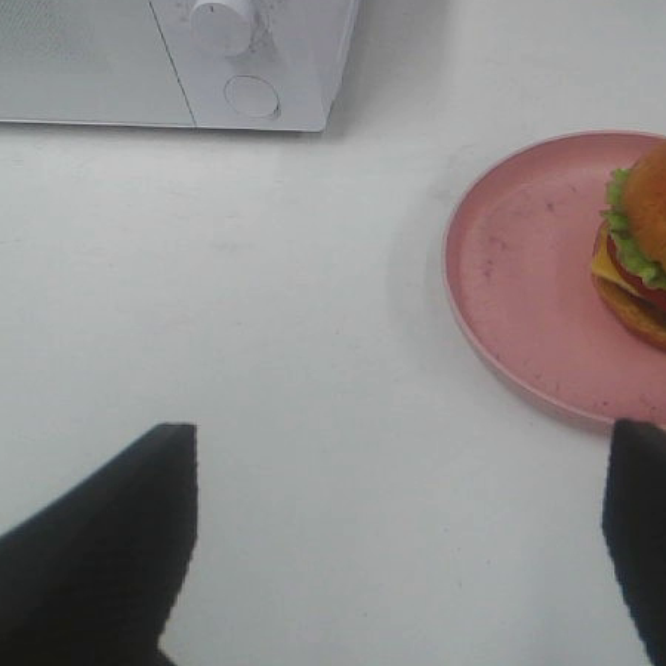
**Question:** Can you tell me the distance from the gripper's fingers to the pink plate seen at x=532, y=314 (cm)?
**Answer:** The pink plate sits 31.6 cm from the gripper's fingertips.

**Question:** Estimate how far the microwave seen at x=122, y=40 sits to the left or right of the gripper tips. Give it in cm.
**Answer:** The left-right offset of the microwave with respect to the end effector is 16.9 cm left.

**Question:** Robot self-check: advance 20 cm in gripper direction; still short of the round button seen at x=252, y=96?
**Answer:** yes

